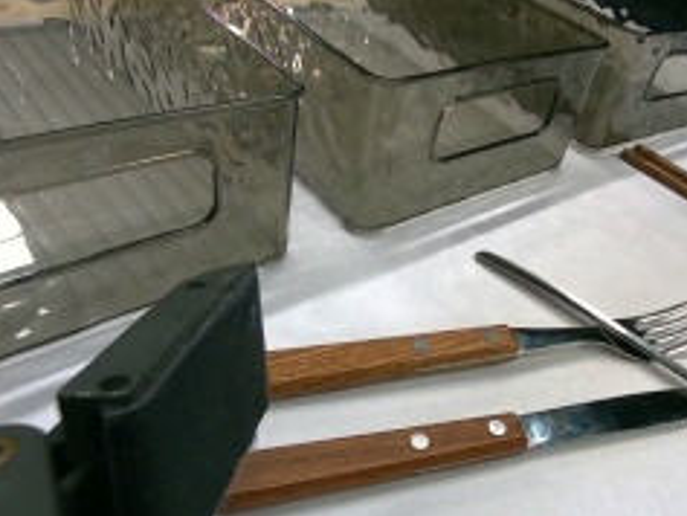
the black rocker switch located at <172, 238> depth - not found
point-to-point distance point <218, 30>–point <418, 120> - 8.6 centimetres
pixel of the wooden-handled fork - <415, 355>
